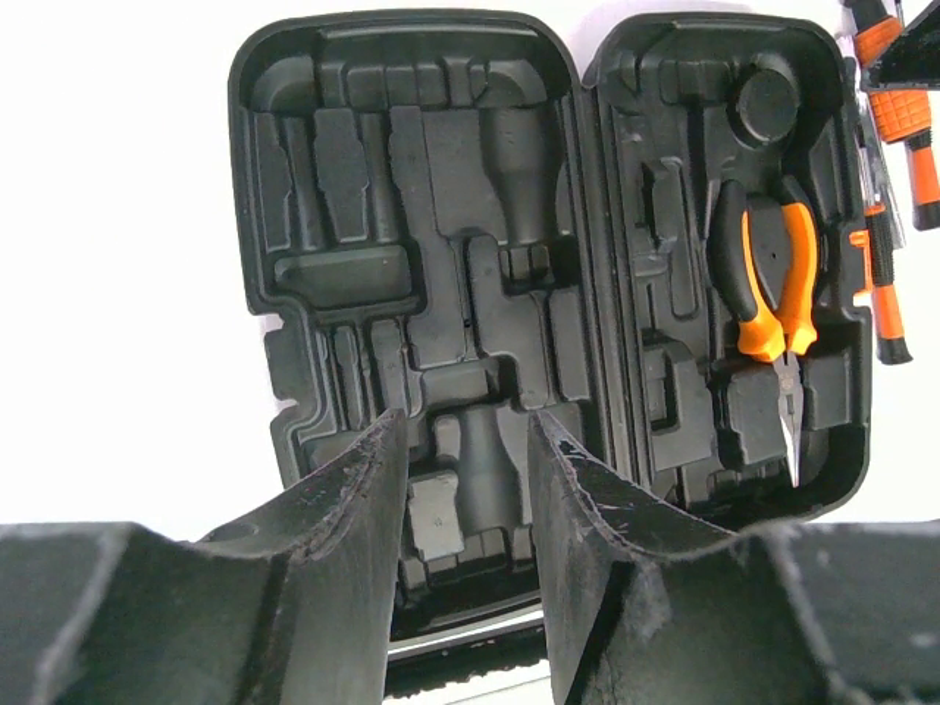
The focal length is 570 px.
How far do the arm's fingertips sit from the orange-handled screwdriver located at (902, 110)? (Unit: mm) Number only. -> 327
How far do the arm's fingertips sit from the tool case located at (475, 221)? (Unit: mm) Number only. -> 126
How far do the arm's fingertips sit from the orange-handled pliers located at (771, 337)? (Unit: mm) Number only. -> 208
